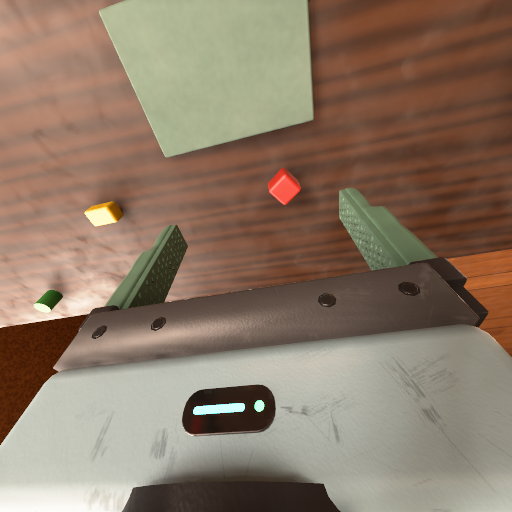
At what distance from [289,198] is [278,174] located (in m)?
0.02

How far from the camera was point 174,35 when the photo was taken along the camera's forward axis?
0.14 metres

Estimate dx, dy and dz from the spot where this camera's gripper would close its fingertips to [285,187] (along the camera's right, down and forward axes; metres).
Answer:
(0.025, -0.035, 0.039)

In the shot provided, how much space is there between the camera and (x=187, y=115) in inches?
6.71

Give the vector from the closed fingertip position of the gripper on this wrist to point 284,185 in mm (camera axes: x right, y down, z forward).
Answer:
(24, -37, 38)

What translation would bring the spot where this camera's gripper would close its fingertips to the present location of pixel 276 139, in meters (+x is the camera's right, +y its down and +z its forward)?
(0.017, -0.075, 0.035)

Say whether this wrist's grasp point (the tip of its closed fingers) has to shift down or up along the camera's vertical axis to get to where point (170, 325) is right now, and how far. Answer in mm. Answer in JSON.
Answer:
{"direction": "down", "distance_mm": 45}

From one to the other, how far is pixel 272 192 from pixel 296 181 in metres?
0.02

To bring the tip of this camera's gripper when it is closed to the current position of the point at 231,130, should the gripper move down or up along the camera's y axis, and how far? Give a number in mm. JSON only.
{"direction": "up", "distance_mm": 78}

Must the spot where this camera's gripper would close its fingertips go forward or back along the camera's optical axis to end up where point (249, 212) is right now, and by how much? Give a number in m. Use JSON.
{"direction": "forward", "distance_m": 0.079}

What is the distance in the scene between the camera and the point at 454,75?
0.16 m

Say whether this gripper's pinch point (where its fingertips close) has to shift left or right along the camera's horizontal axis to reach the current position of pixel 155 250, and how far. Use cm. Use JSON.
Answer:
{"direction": "left", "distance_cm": 6.0}

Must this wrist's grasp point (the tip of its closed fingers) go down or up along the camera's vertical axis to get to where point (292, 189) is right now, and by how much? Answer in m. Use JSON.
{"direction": "up", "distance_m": 0.034}

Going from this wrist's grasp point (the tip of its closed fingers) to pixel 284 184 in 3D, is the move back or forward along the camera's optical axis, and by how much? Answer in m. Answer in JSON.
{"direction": "forward", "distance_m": 0.038}

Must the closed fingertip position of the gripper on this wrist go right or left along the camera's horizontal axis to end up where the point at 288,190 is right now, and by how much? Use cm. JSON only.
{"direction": "right", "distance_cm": 2.8}

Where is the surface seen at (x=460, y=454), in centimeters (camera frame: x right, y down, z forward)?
(3.0, 2.9, 3.2)

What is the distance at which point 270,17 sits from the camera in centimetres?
13.7

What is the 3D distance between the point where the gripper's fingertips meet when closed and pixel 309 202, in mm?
95

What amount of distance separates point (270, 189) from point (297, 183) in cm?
2.4

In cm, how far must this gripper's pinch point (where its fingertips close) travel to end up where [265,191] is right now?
7.6
